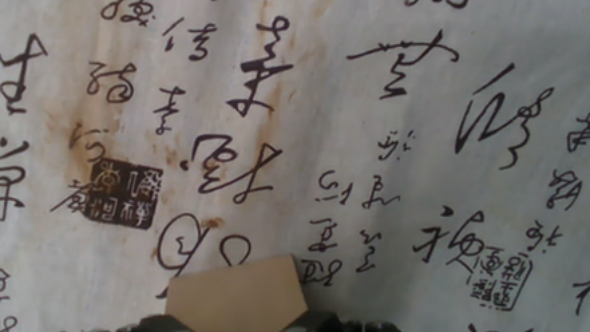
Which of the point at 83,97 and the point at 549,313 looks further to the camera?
the point at 549,313

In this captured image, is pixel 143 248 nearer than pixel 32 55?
No

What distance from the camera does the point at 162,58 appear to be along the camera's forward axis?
0.24 metres

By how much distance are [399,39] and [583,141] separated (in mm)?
101

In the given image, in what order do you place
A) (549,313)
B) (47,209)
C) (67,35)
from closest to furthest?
(67,35) → (47,209) → (549,313)

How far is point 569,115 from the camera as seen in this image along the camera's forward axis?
0.28 metres

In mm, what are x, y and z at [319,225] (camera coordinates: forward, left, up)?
(279, -11, -27)

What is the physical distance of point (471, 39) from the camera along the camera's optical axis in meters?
0.26

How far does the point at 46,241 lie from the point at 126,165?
51mm

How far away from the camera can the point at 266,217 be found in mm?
273

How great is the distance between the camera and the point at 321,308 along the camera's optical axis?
0.962 feet

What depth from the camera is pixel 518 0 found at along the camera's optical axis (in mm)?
255

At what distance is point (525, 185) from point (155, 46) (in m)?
0.18

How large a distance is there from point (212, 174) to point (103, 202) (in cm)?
4.9

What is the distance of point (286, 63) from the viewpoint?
0.25 meters

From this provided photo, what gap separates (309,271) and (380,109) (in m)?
0.08

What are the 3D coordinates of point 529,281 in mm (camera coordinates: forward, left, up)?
(304, -113, -56)

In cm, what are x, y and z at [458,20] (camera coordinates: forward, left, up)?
(25.5, -6.7, 6.0)

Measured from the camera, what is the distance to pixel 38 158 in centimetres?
25.1

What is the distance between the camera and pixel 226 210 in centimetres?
26.9

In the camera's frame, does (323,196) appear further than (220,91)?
Yes

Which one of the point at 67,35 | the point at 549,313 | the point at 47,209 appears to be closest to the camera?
the point at 67,35

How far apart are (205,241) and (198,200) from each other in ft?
0.07
